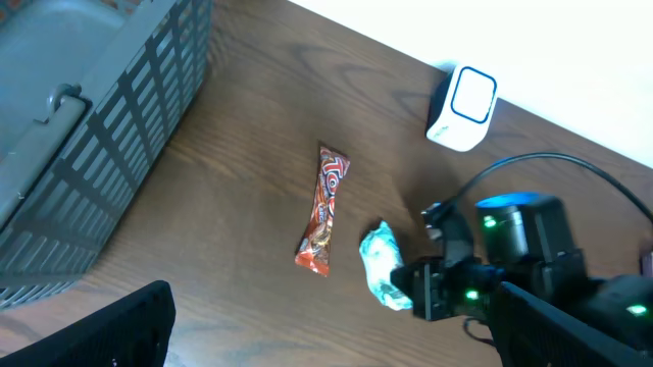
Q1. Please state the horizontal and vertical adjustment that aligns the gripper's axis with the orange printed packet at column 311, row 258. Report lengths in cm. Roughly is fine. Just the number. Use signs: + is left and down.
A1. 2, 22

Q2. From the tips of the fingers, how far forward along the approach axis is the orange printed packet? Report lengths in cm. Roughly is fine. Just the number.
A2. 29

